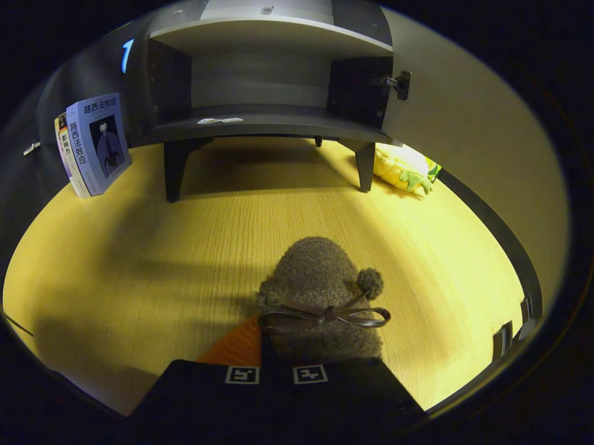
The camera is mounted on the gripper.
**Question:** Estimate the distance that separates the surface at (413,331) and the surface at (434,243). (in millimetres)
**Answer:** 170 mm

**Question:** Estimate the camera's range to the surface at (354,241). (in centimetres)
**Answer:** 24.3 cm

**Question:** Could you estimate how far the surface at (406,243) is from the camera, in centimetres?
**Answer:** 25.4 cm

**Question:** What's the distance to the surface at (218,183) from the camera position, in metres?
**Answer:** 0.303 m

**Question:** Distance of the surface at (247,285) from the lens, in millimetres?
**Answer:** 176 mm

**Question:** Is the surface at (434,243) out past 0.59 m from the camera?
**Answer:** No

